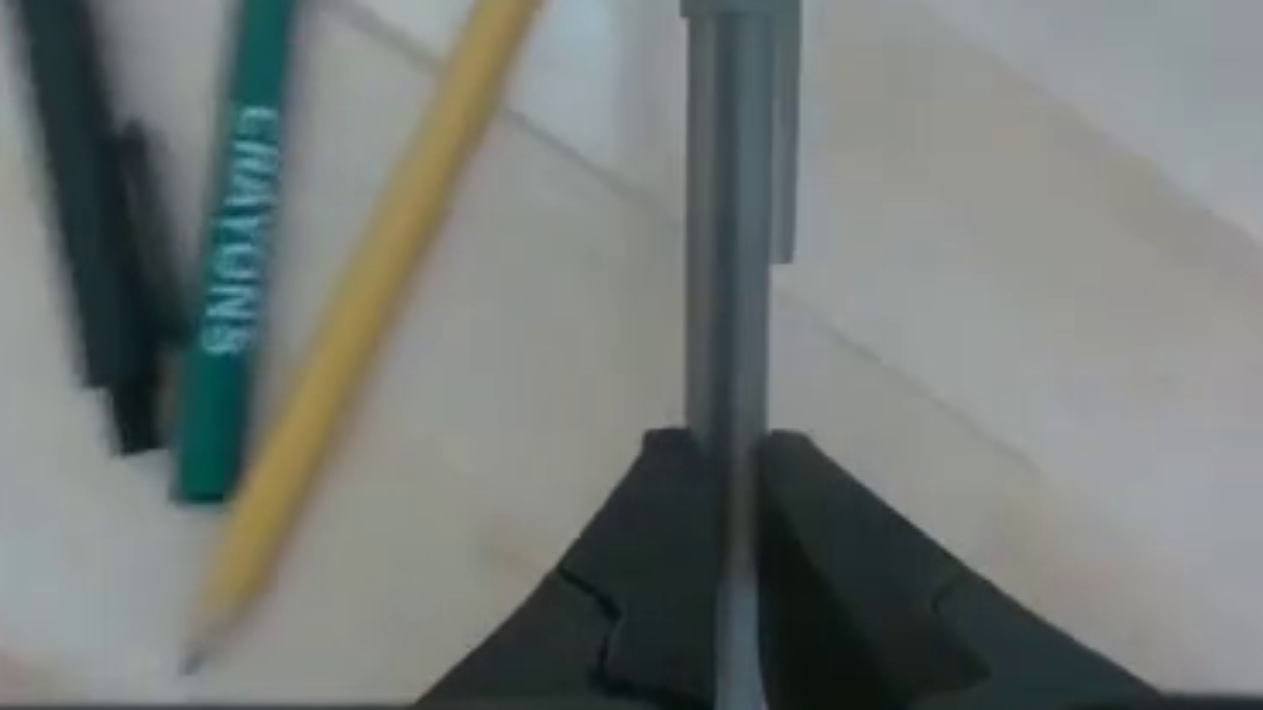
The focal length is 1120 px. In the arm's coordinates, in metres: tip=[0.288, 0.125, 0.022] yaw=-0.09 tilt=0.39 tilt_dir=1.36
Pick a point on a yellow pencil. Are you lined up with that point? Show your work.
Yellow pencil: pixel (427, 142)
Where the gripper would land: (679, 435)
Error right in the image ≈ -0.033 m
Error up in the image ≈ 0.038 m
Image right, in the arm's axes = (cos(yaw), sin(yaw)) = (cos(-0.09), sin(-0.09)) = (0.996, -0.090)
Image up, in the arm's axes = (-sin(yaw), cos(yaw)) = (0.090, 0.996)
Move = error right * image right + error up * image up = -0.033 * (0.996, -0.090) + 0.038 * (0.090, 0.996) = (-0.029, 0.041) m
Goal = tip + move = (0.288, 0.125) + (-0.029, 0.041) = (0.259, 0.166) m
Length of the move = sqrt((-0.029)^2 + 0.041^2) = 0.050 m
Lined up (within 0.02 m)? 0.050 >= 0.02, so no
